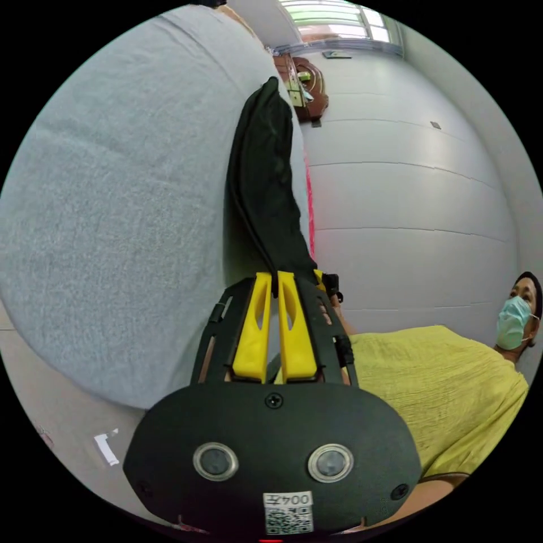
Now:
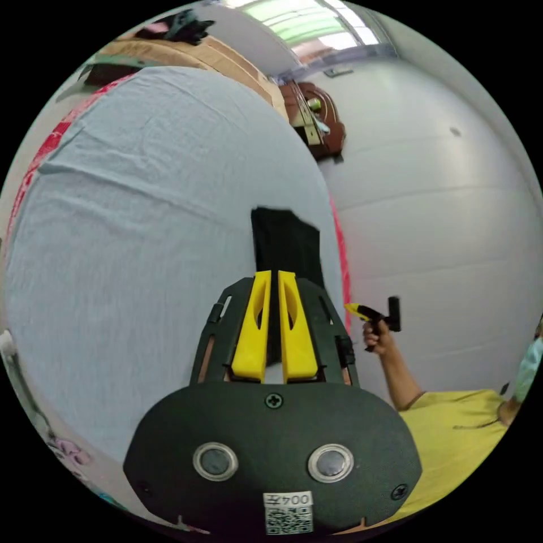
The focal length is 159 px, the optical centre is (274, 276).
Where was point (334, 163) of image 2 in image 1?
[311, 126]
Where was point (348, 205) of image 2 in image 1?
[319, 163]
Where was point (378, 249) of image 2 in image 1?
[345, 205]
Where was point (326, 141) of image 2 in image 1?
[307, 106]
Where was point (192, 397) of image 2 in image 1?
on the gripper
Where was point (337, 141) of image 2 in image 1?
[318, 108]
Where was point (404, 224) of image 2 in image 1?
[373, 187]
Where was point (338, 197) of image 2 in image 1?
[310, 155]
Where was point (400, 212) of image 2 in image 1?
[370, 176]
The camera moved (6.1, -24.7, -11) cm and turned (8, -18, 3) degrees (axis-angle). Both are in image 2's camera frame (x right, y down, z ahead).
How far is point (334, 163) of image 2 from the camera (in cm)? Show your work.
Match in image 1: (311, 126)
Lens distortion: too large to triangulate
Depth by eye ≈ 133.4 cm
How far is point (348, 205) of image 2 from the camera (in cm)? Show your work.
Match in image 1: (319, 163)
Lens distortion: too large to triangulate
Depth by eye ≈ 123.4 cm
